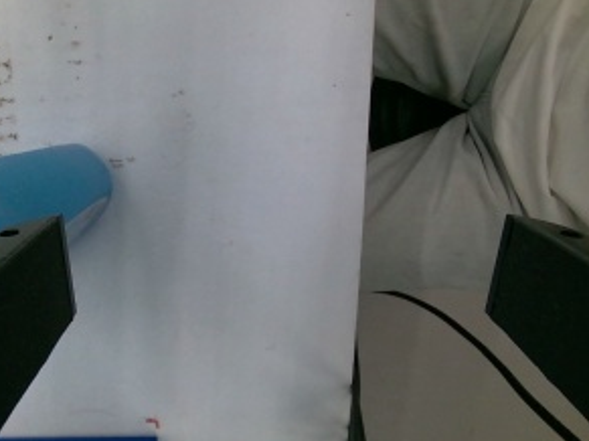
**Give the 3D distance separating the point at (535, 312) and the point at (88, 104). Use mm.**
256 millimeters

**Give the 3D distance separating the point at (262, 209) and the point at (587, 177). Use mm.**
302 millimeters

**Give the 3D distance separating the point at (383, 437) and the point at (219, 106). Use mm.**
1089 millimeters

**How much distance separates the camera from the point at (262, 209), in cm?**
29.1 centimeters

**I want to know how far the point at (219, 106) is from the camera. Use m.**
0.273 meters

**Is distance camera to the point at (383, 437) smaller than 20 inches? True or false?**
False

